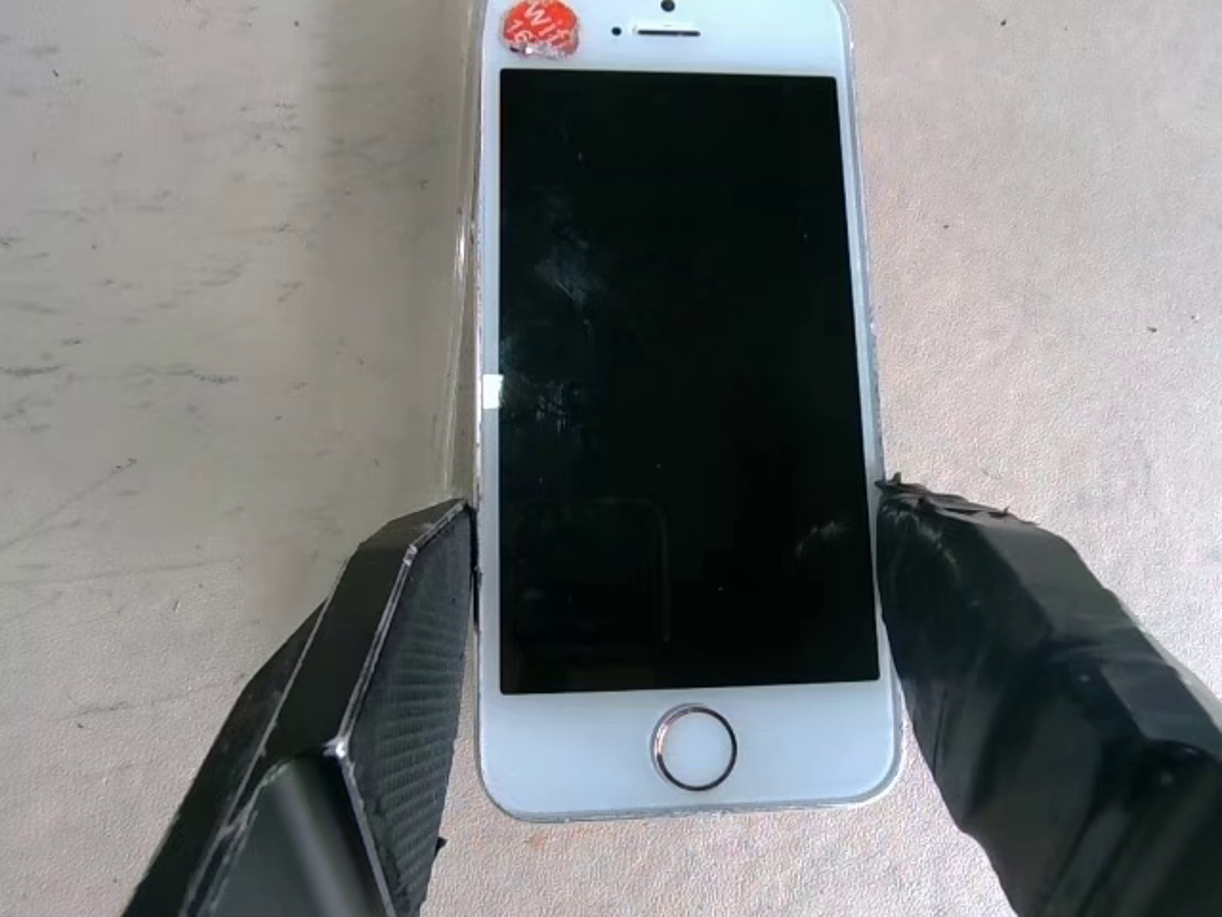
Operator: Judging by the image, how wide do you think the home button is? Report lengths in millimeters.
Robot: about 10 millimeters
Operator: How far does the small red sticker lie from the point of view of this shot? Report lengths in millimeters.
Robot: about 108 millimeters
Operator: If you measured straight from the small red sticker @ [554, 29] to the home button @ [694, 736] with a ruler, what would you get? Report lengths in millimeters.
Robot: about 99 millimeters
